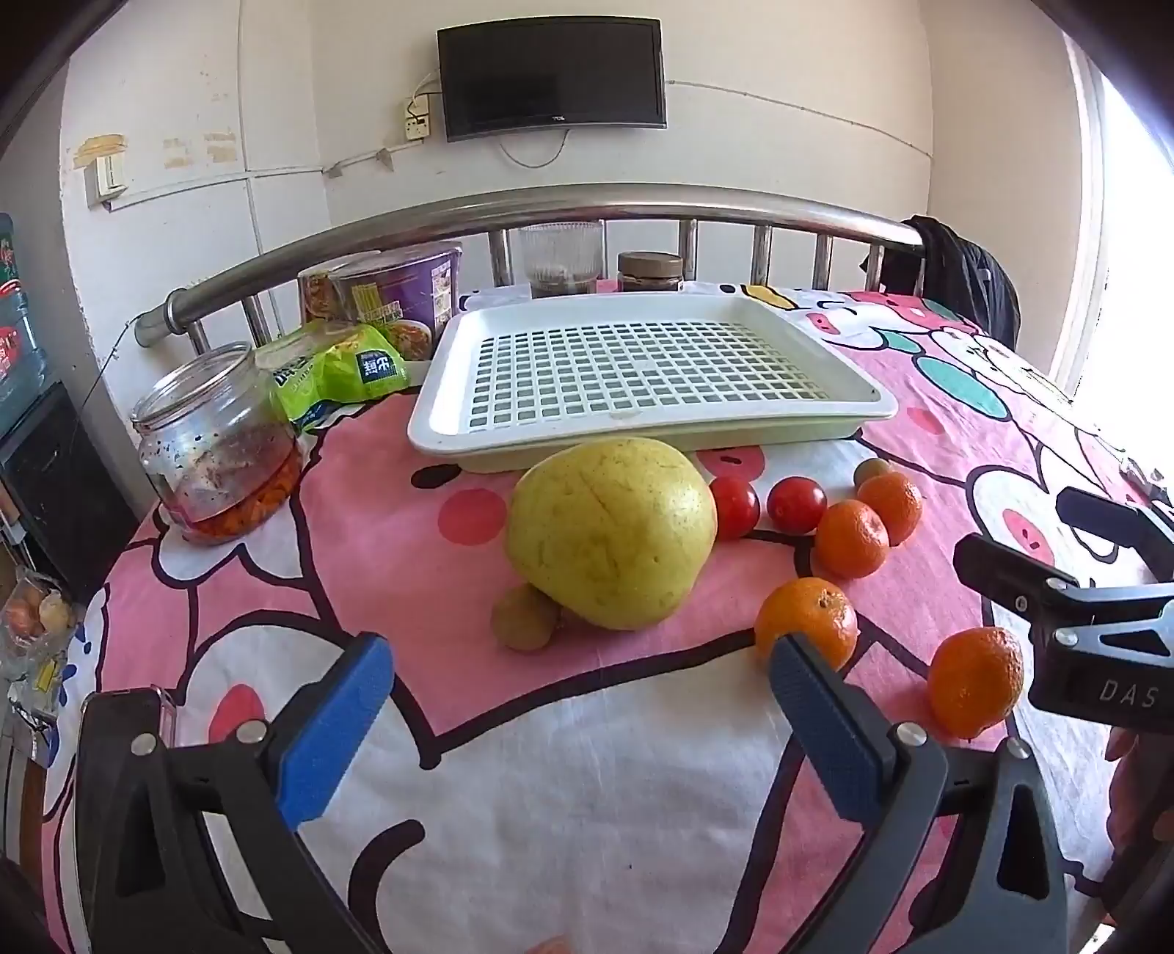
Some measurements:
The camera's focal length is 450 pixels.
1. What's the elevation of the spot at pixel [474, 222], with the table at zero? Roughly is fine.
10 cm.
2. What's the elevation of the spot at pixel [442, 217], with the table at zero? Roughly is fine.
12 cm.
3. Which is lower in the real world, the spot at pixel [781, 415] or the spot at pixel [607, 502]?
The spot at pixel [781, 415].
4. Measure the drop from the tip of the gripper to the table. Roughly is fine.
4 cm.
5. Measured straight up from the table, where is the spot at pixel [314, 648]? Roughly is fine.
0 cm.
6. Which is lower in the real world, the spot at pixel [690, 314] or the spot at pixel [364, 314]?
The spot at pixel [690, 314].
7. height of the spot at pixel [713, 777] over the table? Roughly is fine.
0 cm.
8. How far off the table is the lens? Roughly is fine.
15 cm.
